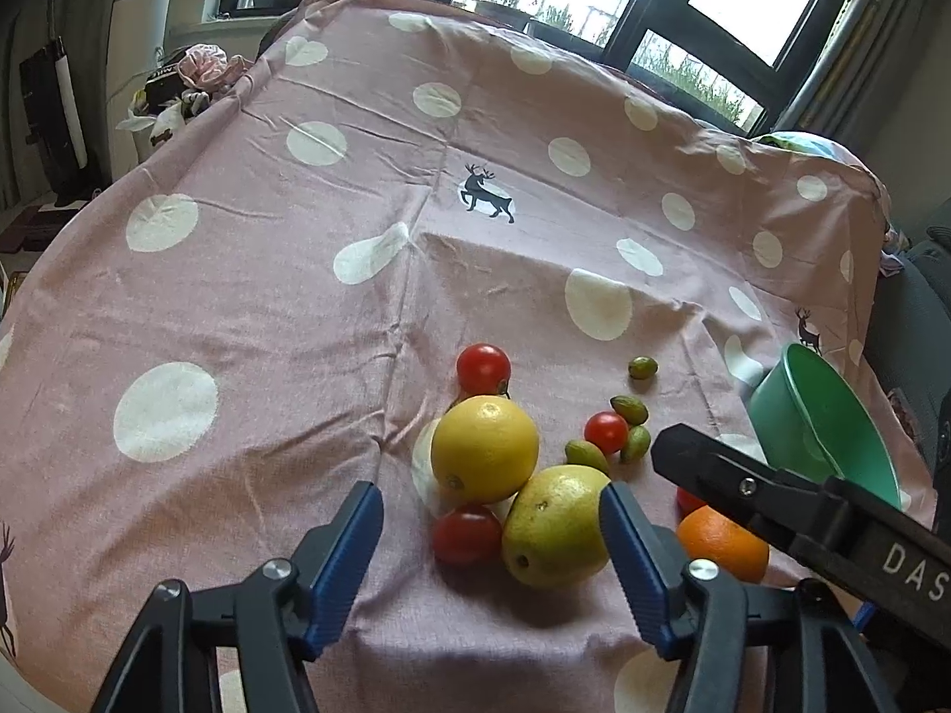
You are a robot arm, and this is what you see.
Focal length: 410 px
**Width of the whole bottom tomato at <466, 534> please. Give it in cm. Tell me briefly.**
To grasp the whole bottom tomato at <466, 534>, the gripper must open about 3.2 centimeters.

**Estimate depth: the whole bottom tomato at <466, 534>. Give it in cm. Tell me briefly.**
The z-distance from the camera to the whole bottom tomato at <466, 534> is 16.8 centimeters.

